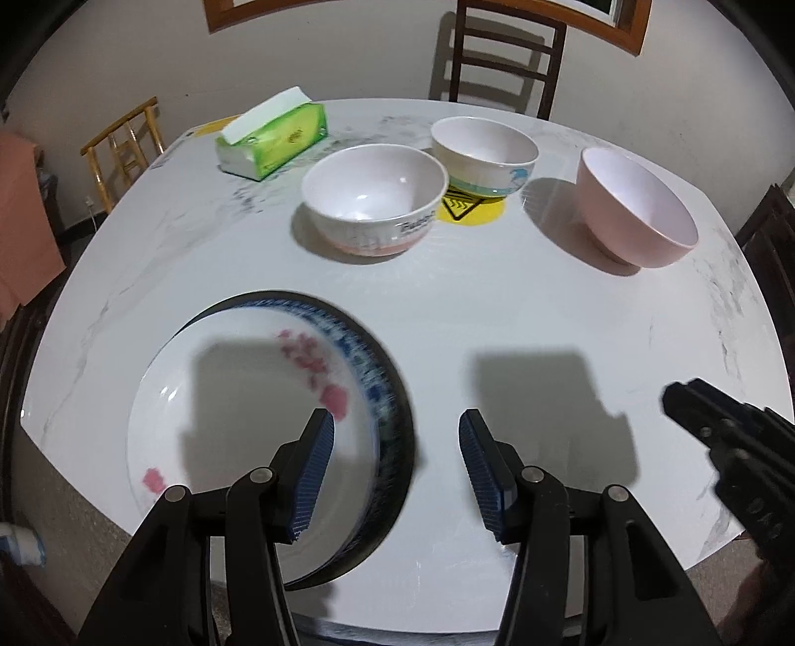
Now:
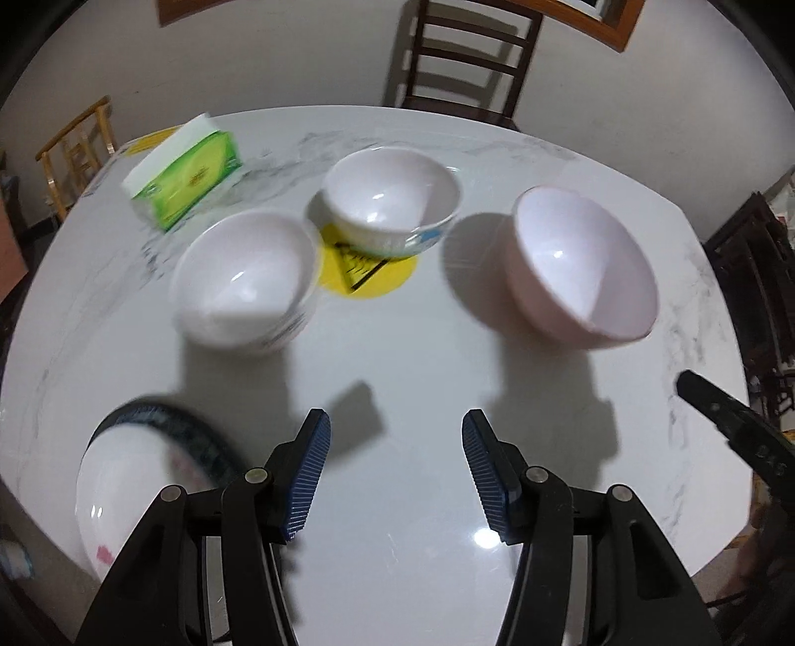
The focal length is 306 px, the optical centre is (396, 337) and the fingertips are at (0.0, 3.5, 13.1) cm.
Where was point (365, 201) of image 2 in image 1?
[466, 147]
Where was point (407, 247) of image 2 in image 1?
[504, 182]
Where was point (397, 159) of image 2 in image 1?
[481, 126]
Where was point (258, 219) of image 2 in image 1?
[380, 152]
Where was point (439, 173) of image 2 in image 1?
[517, 136]
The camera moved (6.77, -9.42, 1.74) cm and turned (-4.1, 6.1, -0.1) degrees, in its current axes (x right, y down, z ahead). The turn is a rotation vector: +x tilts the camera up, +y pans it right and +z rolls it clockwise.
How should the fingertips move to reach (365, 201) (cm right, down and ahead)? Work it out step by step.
Match in image 1: (466, 147)
Lens distortion: too large to triangulate
Estimated depth ~ 27.8 cm
Right of the camera ~ -3.0 cm
Down from the camera ~ -13.4 cm
From the fingertips = (right, down, depth) - fingertips = (-3.0, -13.4, 27.8) - (0.0, 3.5, 13.1) = (-3.0, -16.9, 14.7) cm
Would the fingertips close on that exact spot? no
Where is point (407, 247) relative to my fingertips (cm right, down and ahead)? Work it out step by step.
Match in image 1: (504, 182)
Lens distortion: too large to triangulate
Estimated depth ~ 23.1 cm
Right of the camera ~ 0.9 cm
Down from the camera ~ -7.0 cm
From the fingertips = (right, down, depth) - fingertips = (0.9, -7.0, 23.1) - (0.0, 3.5, 13.1) = (0.9, -10.5, 10.0) cm
Would the fingertips close on that exact spot? no
